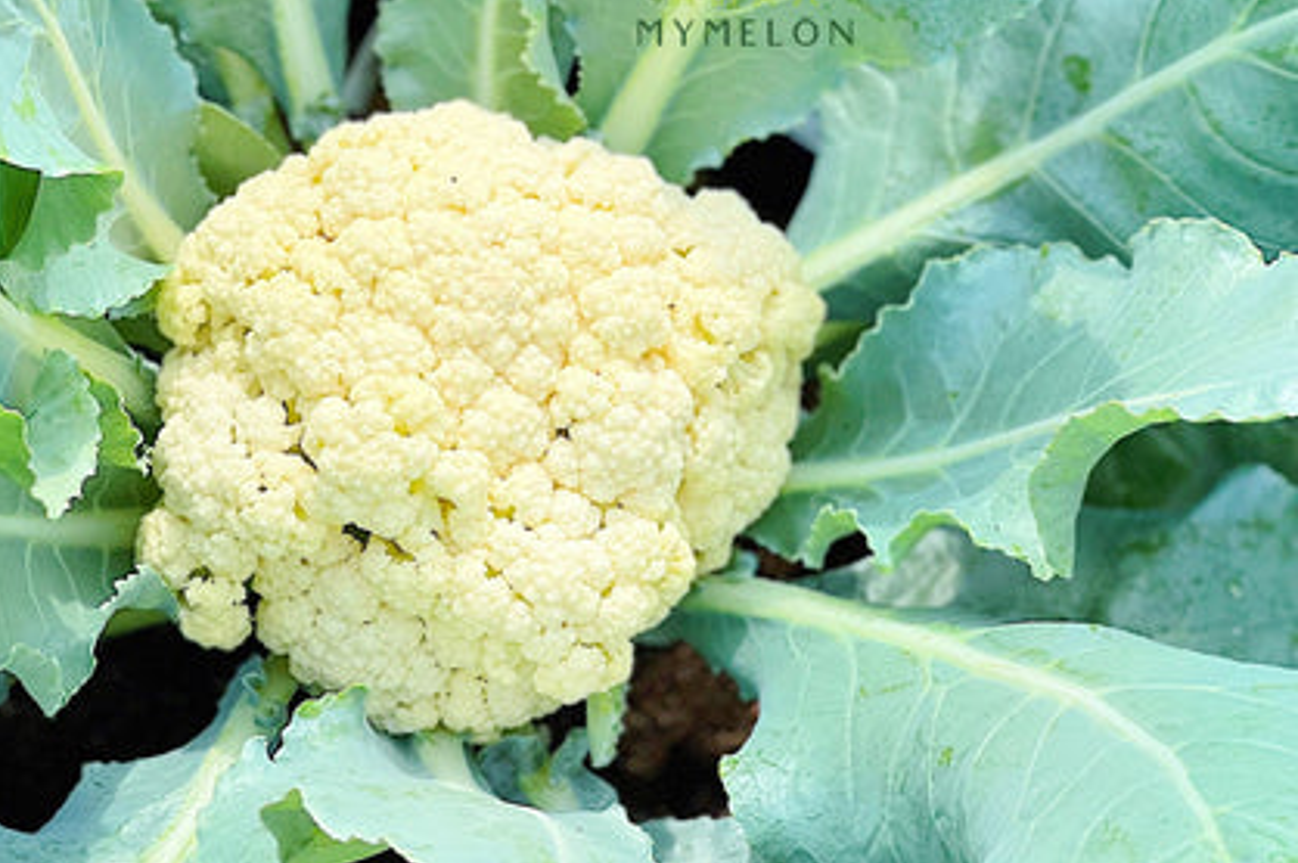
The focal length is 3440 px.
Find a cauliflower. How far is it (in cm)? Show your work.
Location: (464, 414)
Opposite edges: (141, 544), (799, 277)
Apparent size = sqrt((799 - 141)**2 + (544 - 277)**2) = 710 px
Actual size ~ 14.5 cm
Distance = focal length * actual size / apparent size = 3440 * 14.5 / 710 = 70.3 cm
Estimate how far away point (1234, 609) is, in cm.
73.2
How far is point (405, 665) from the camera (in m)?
0.696
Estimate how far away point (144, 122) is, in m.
0.720
